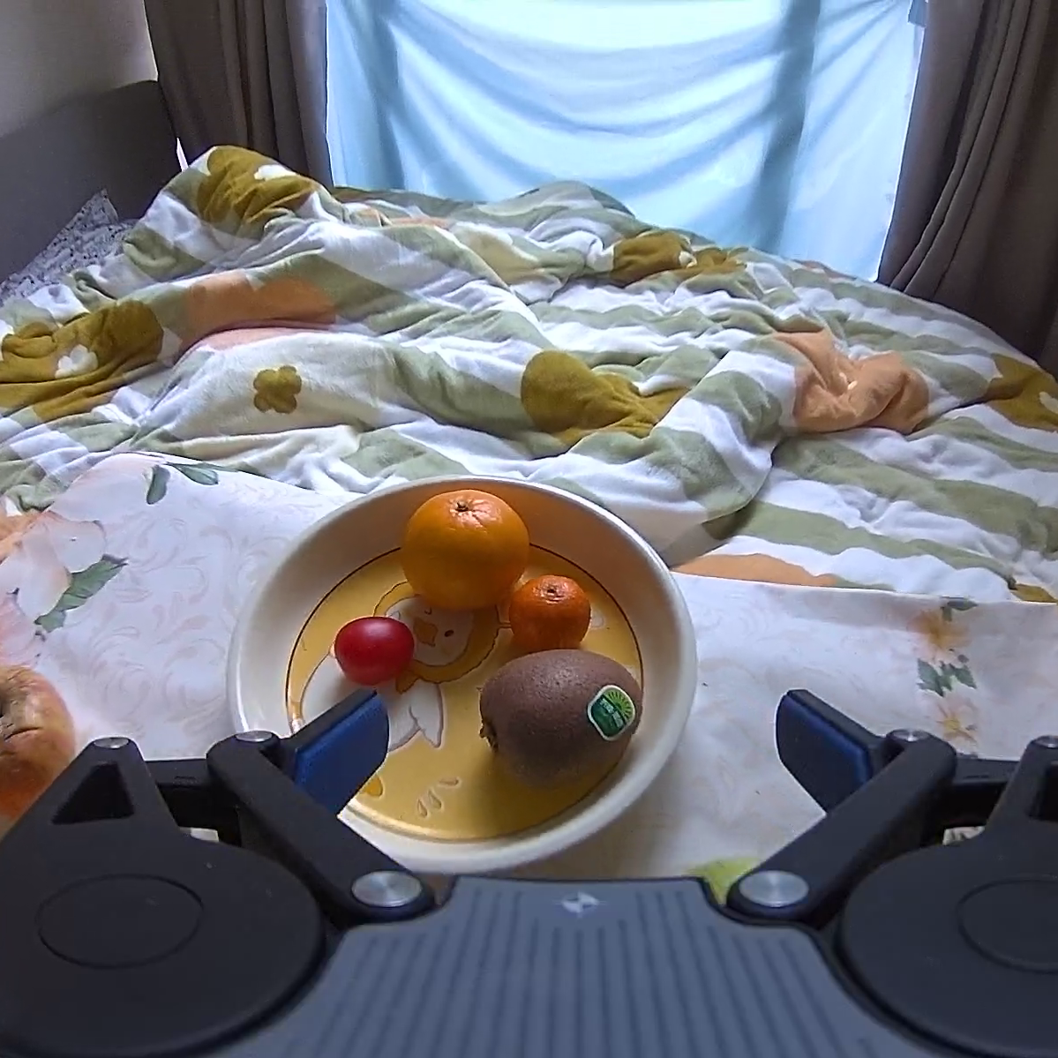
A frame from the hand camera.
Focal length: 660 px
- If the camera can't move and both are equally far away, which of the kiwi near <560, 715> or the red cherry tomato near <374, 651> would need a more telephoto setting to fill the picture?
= the red cherry tomato
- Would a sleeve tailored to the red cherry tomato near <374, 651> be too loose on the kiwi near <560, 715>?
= no
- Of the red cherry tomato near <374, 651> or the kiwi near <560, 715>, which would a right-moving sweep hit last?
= the kiwi
